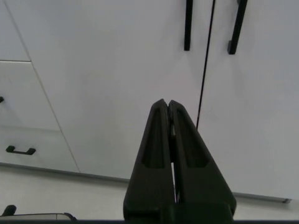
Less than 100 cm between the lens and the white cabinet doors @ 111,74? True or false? true
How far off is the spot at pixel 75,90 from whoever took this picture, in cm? 49.5 cm
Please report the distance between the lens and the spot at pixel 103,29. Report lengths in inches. 15.4 in
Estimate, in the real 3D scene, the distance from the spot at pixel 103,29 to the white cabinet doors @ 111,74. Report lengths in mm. 97 mm
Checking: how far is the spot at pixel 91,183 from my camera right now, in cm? 79.4 cm
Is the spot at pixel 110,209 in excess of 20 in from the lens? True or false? true
